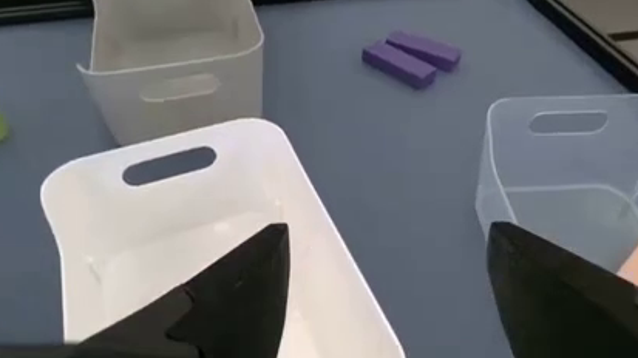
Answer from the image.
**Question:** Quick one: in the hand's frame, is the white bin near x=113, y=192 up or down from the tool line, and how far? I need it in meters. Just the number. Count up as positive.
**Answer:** -0.069

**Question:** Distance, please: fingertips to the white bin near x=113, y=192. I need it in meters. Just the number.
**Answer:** 0.238

